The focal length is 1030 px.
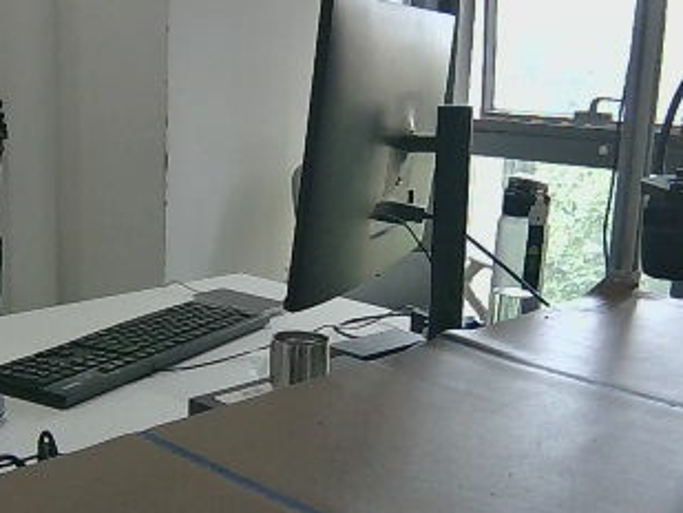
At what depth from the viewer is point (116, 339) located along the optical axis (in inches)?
50.12

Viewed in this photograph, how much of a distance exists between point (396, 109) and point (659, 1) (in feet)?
1.316

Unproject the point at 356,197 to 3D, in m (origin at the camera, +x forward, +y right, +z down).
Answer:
(1.146, 0.016, -0.065)

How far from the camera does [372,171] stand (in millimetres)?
1171

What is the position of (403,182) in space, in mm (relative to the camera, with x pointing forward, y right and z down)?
(1263, 74, -90)

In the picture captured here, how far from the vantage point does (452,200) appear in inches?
48.85

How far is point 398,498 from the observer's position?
0.697m

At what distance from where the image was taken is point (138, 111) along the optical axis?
237.8 centimetres

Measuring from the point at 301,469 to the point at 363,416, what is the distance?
5.07 inches

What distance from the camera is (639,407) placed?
917mm

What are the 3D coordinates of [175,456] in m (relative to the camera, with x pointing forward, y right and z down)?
(0.742, -0.121, 0.147)

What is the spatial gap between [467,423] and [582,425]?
9.6 cm

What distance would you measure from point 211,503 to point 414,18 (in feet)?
2.376

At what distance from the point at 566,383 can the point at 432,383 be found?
0.127 meters

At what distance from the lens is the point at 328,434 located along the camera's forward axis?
807 millimetres

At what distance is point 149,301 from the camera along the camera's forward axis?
150.3 cm

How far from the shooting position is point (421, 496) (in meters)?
0.703
